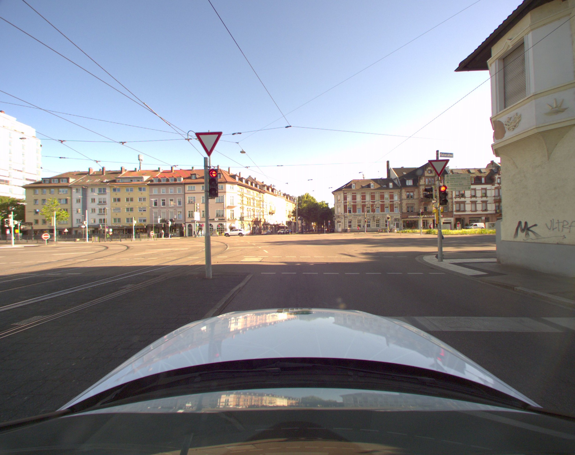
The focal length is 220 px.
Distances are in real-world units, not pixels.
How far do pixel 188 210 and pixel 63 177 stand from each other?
3994cm

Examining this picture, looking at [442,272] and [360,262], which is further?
[360,262]

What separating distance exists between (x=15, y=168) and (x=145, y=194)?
61.8 metres

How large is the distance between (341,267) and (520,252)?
563 cm

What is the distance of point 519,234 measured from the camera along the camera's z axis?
6967 mm

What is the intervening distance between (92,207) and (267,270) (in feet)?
243

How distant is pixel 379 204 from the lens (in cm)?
5742

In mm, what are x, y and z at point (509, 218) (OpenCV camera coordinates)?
(7398, -244, 7300)

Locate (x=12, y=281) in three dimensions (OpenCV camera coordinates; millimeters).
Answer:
(-8302, 1608, 6397)

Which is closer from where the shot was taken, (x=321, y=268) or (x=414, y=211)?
(x=321, y=268)

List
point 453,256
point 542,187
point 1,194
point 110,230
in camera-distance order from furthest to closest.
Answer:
point 1,194 → point 110,230 → point 453,256 → point 542,187

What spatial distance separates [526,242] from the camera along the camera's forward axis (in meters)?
6.72

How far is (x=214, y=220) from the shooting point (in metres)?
58.1

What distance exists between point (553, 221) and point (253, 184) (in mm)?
71096

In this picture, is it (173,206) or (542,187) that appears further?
(173,206)

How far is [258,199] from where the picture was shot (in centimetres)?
7262

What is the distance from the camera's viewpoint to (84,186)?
2301 inches

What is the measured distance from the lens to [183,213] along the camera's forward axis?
191ft

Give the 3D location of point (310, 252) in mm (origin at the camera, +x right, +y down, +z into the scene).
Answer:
(1095, 1507, 12345)

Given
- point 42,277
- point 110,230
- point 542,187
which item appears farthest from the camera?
point 110,230

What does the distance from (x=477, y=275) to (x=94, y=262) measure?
49.6 ft

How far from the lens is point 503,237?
751cm

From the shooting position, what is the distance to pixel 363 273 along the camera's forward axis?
23.0 ft
